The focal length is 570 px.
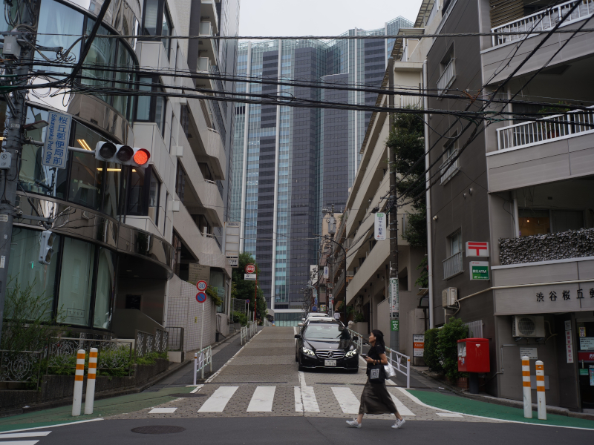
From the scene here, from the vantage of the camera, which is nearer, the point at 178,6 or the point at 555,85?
the point at 555,85

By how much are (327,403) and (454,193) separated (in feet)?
36.2

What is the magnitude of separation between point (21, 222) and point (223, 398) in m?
6.59

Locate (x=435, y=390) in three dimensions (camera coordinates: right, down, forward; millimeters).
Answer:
(4146, 5038, 17263)

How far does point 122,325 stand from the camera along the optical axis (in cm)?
2139

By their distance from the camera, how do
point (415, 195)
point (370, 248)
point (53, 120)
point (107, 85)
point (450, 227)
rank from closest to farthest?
1. point (53, 120)
2. point (107, 85)
3. point (450, 227)
4. point (415, 195)
5. point (370, 248)

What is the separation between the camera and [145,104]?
75.2 ft

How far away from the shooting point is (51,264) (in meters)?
14.9

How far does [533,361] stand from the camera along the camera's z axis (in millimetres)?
16179

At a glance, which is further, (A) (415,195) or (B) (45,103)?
(A) (415,195)

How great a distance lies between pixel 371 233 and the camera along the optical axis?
41809 mm

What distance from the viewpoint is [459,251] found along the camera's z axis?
20.7 m

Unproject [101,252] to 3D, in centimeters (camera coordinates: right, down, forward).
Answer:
(-583, 90, 1708)

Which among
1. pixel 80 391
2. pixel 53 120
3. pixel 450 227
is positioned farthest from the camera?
pixel 450 227

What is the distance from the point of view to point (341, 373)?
63.9ft

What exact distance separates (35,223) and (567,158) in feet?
46.8

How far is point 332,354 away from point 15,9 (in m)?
13.7

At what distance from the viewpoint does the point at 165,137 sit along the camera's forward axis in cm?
2507

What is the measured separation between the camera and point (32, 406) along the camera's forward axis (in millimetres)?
11764

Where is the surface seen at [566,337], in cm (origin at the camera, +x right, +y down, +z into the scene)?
(730, 310, 1563)

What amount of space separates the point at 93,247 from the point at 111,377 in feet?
13.4

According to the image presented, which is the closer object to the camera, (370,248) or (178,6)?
(178,6)

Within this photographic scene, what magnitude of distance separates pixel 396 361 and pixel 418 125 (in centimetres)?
1278
